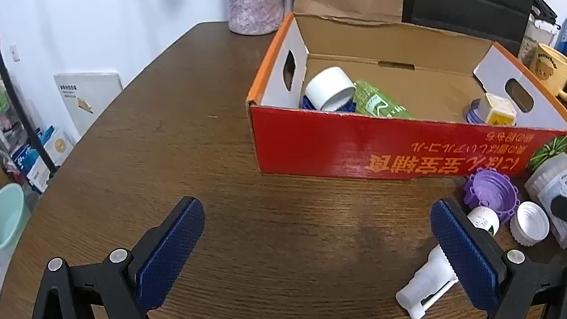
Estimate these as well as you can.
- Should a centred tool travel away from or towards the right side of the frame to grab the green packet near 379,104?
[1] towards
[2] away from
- [1]
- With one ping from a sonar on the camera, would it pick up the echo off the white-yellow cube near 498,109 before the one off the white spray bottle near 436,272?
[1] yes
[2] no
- [2]
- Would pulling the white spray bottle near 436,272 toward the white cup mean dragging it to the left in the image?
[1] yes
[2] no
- [1]
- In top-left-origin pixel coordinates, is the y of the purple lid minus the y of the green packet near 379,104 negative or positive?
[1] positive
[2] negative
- [1]
